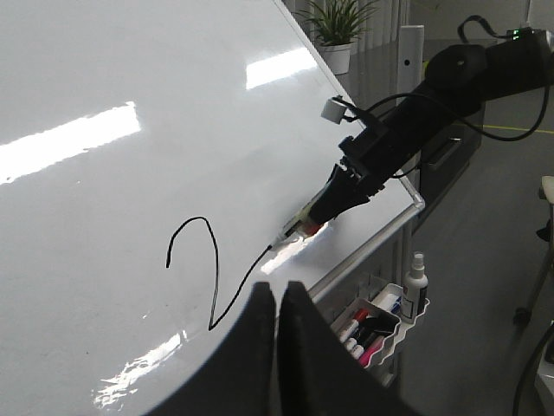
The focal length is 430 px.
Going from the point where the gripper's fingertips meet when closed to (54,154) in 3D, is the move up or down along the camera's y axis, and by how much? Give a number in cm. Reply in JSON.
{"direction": "up", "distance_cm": 7.1}

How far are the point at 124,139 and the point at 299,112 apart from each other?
0.291m

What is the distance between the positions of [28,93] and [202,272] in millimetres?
270

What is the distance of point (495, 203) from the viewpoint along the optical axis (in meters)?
2.576

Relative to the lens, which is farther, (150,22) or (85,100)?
(150,22)

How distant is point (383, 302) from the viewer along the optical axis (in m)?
0.817

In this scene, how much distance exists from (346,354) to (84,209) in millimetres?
425

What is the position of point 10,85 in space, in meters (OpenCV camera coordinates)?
(-0.283, -0.111, 0.456)

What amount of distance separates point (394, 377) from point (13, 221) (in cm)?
84.9

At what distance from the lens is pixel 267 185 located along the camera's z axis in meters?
0.593

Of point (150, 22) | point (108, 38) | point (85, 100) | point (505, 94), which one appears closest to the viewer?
point (505, 94)

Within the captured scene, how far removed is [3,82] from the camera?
453 mm

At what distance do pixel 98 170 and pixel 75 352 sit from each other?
0.188 m

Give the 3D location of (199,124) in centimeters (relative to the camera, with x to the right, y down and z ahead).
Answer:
(-10.5, -8.9, 57.2)

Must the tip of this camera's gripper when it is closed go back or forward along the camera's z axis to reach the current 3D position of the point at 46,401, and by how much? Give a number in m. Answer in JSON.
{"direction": "forward", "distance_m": 0.249}

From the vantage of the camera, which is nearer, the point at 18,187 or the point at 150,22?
the point at 18,187

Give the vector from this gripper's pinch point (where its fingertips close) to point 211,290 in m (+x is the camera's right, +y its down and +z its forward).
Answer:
(-0.074, 0.080, 0.369)

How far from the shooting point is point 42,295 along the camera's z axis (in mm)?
395

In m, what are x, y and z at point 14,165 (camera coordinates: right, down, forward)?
(-0.261, -0.025, 0.427)

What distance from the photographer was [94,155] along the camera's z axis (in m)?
0.477

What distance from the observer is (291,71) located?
715 millimetres

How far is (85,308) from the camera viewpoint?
40.9 centimetres

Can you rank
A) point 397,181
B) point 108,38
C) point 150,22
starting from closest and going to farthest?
1. point 108,38
2. point 150,22
3. point 397,181

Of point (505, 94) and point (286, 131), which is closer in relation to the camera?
point (505, 94)

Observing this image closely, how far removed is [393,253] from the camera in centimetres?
83.1

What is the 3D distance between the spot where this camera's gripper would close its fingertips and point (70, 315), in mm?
353

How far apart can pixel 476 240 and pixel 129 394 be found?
2.179 metres
